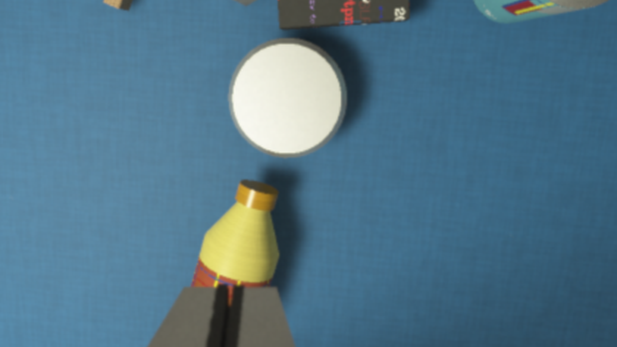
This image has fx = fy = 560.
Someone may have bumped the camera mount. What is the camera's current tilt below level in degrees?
approximately 78 degrees
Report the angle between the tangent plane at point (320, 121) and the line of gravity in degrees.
approximately 90 degrees
